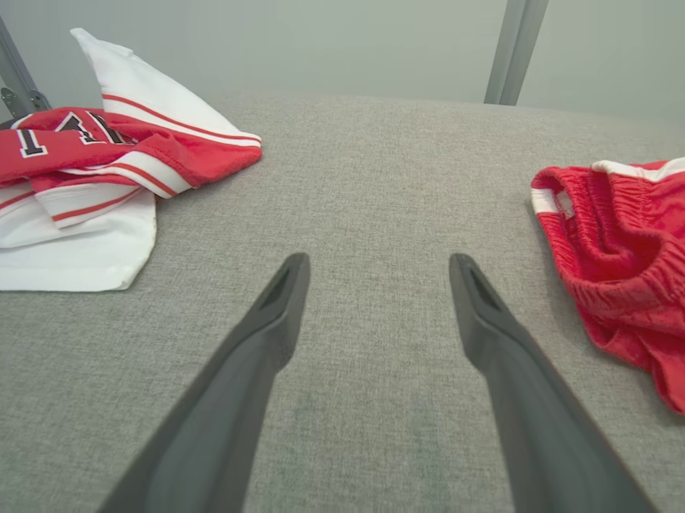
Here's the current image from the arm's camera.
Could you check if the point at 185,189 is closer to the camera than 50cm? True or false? true
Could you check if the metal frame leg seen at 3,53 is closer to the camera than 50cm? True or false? false
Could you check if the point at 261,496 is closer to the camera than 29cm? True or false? true
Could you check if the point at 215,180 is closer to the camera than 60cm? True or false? true
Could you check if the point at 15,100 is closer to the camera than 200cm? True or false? true
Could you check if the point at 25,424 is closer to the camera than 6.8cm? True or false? false
